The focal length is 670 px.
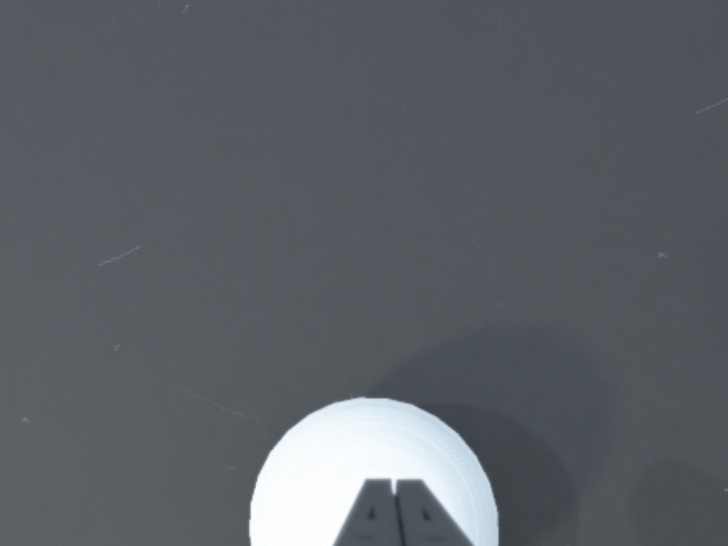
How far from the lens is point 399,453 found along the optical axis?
16.2 cm

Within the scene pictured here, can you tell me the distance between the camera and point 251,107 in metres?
0.262

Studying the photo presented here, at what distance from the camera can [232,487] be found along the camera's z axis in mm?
218

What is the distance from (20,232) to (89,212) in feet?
0.088

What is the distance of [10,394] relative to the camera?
225mm

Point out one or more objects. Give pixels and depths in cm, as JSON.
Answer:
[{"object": "ball", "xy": [333, 474], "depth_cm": 15.9}]

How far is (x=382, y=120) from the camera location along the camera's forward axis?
260mm

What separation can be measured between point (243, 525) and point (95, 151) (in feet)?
0.492

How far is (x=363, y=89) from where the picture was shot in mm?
265

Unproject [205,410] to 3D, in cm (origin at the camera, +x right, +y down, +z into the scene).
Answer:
(-5.4, 4.7, 22.5)

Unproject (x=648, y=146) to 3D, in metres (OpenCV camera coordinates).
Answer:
(0.104, -0.046, 0.258)

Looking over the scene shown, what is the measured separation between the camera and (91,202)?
24.8 centimetres

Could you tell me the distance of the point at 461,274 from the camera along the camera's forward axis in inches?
9.52
